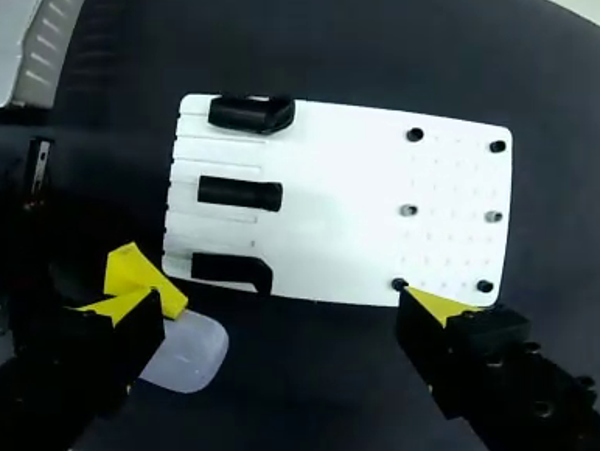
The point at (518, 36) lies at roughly 0.240 m from the camera.
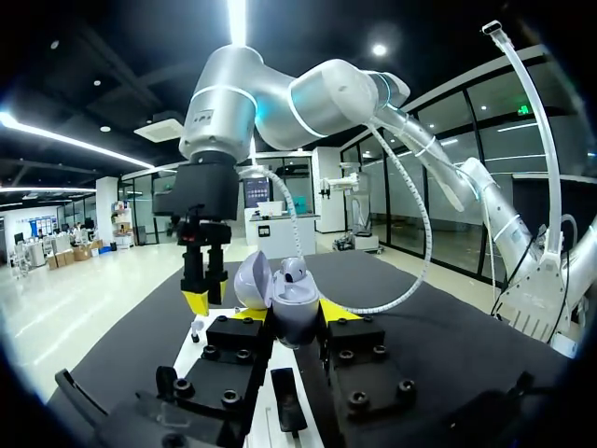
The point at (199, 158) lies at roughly 0.192 m from the camera.
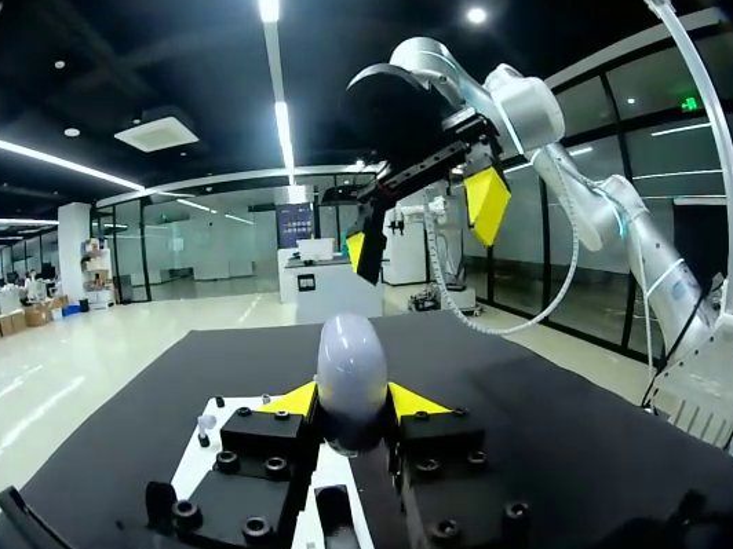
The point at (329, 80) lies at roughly 2.502 m from the camera.
